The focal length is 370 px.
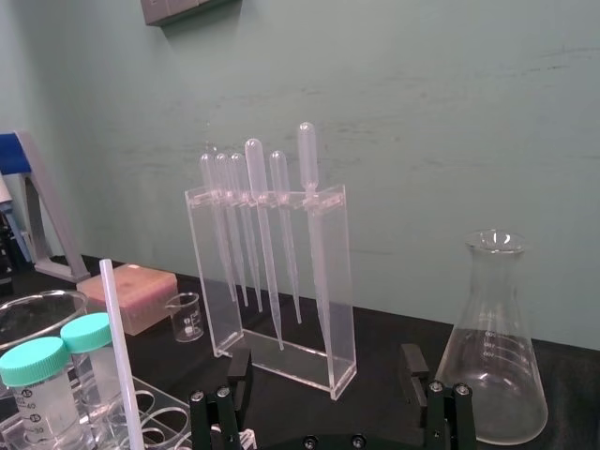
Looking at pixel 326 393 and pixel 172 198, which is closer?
pixel 326 393

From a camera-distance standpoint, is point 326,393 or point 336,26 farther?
point 336,26

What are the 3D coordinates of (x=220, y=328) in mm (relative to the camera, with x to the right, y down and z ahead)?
(-91, 108, 406)

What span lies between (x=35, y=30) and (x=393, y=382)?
4.565 ft

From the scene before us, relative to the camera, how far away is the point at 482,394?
0.859ft

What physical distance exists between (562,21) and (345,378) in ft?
1.712

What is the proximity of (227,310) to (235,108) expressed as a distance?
53.4 cm

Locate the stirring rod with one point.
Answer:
(121,355)

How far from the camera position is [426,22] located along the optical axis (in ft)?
1.851

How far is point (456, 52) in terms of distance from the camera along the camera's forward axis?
21.69 inches

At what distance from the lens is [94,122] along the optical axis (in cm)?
108.5

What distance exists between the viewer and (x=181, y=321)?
0.434 m

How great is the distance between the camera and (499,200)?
1.889ft

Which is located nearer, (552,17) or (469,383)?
(469,383)

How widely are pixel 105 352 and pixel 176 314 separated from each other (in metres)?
0.185

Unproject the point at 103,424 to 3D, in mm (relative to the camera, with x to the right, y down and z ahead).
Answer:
(-138, 134, 253)

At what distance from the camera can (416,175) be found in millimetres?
639

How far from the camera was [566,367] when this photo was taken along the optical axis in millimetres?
332
